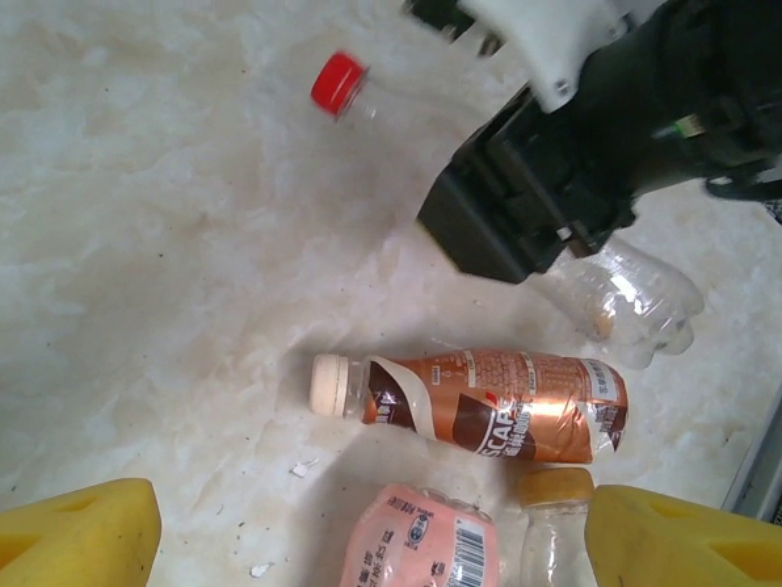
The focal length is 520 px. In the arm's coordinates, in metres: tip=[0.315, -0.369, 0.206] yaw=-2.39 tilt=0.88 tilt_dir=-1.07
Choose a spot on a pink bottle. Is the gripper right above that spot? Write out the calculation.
Pink bottle: pixel (411, 566)
Where the gripper would land: (262, 520)
Error right in the image ≈ 0.056 m
Error up in the image ≈ -0.018 m
Image right, in the arm's axes = (cos(yaw), sin(yaw)) = (cos(-2.39), sin(-2.39)) = (-0.731, -0.683)
Image up, in the arm's axes = (-sin(yaw), cos(yaw)) = (0.683, -0.731)
Move = error right × image right + error up × image up = 0.056 × (-0.731, -0.683) + (-0.018) × (0.683, -0.731) = (-0.053, -0.025) m
Goal = tip + move = (0.315, -0.369) + (-0.053, -0.025) = (0.262, -0.394) m
Distance to move = √((-0.053)² + (-0.025)²) = 0.059 m
Lined up (within 0.02 m)? 0.059 ≥ 0.02, so no
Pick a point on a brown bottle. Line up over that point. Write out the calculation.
Brown bottle: pixel (483, 406)
Where the gripper would land: (262, 520)
Error right in the image ≈ 0.099 m
Error up in the image ≈ 0.054 m
Image right, in the arm's axes = (cos(yaw), sin(yaw)) = (cos(-2.39), sin(-2.39)) = (-0.731, -0.683)
Image up, in the arm's axes = (-sin(yaw), cos(yaw)) = (0.683, -0.731)
Move = error right × image right + error up × image up = 0.099 × (-0.731, -0.683) + 0.054 × (0.683, -0.731) = (-0.035, -0.107) m
Goal = tip + move = (0.315, -0.369) + (-0.035, -0.107) = (0.280, -0.476) m
Distance to move = √((-0.035)² + (-0.107)²) = 0.113 m
Lined up to begin with (within 0.02 m)? 0.113 ≥ 0.02, so no
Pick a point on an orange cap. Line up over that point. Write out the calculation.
Orange cap: pixel (555, 486)
Where the gripper would land: (262, 520)
Error right in the image ≈ 0.150 m
Error up in the image ≈ 0.019 m
Image right, in the arm's axes = (cos(yaw), sin(yaw)) = (cos(-2.39), sin(-2.39)) = (-0.731, -0.683)
Image up, in the arm's axes = (-sin(yaw), cos(yaw)) = (0.683, -0.731)
Move = error right × image right + error up × image up = 0.150 × (-0.731, -0.683) + 0.019 × (0.683, -0.731) = (-0.097, -0.116) m
Goal = tip + move = (0.315, -0.369) + (-0.097, -0.116) = (0.218, -0.485) m
Distance to move = √((-0.097)² + (-0.116)²) = 0.151 m
Lined up to begin with (within 0.02 m)? 0.151 ≥ 0.02, so no
